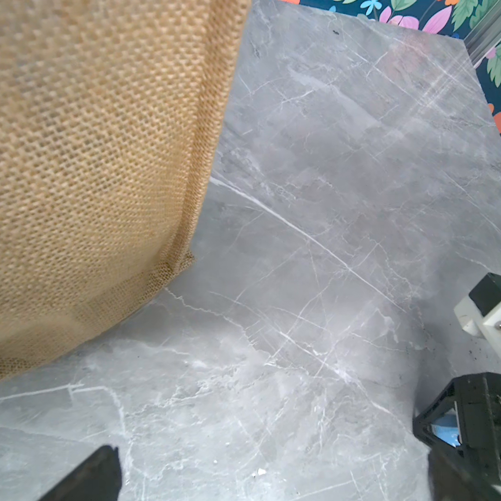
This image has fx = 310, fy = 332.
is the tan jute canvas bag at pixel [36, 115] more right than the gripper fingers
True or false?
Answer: False.
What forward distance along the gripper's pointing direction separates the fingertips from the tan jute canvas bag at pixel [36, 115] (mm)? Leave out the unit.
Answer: 26
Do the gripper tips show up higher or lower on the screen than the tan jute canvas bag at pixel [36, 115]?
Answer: Lower.
